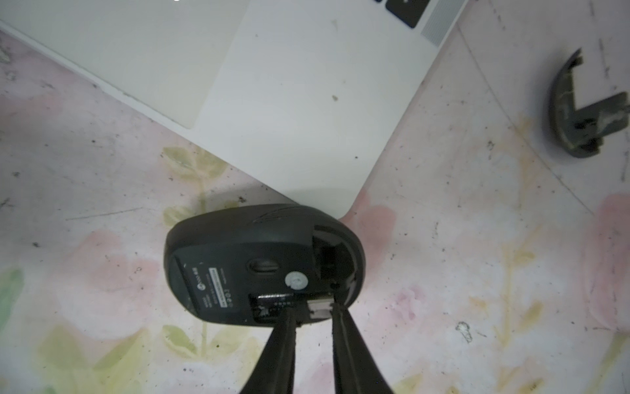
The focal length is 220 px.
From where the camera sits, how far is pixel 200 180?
0.389ft

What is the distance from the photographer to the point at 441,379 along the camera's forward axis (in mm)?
155

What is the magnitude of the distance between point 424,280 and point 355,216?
61 mm

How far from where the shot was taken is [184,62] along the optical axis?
99 mm

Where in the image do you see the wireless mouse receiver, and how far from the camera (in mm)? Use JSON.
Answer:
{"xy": [320, 307], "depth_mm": 102}

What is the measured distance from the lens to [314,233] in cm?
9.1

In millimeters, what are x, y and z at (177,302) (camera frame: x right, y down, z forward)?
(-80, 61, 131)

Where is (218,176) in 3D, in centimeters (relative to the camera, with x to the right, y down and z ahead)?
(-5.1, -0.8, 11.9)

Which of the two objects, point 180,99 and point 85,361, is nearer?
point 180,99

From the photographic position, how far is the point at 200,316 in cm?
10.8

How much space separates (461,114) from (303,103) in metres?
0.087

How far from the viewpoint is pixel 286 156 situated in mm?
109

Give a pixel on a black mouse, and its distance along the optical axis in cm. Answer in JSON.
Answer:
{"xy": [239, 259], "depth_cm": 9.3}

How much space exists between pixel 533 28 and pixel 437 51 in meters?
0.059

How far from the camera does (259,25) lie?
98 mm

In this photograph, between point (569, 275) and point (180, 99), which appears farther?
point (569, 275)

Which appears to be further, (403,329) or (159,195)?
(403,329)

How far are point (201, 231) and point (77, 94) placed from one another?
0.297 feet

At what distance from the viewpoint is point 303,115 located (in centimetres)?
10.6
